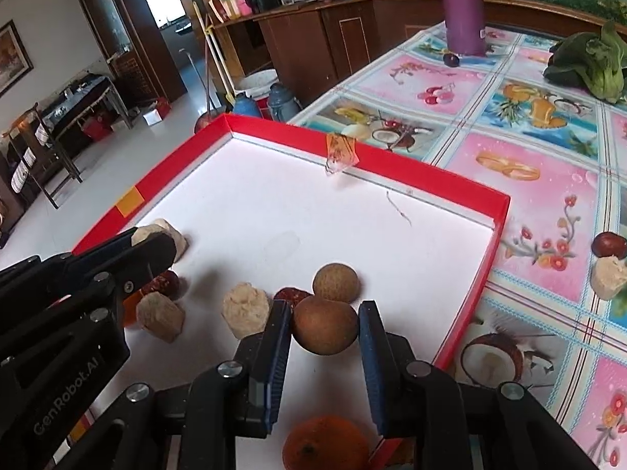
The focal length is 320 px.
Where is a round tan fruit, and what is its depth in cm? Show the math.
Location: (335, 282)
Edges: (314, 277), (362, 287)
Apparent size = √((362 - 314)² + (287 - 277)²) = 49 px
True size ≈ 2.5 cm
Distance = focal length × true size / apparent size = 320 × 2.5 / 49 = 16.3 cm
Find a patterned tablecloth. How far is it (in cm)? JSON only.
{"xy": [547, 200], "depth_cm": 18.0}
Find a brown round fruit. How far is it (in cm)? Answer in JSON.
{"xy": [325, 324], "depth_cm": 11.1}
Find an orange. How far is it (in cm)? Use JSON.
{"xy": [325, 453], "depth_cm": 9.3}
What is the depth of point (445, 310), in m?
0.150
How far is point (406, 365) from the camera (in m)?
0.081
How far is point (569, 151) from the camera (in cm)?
20.4
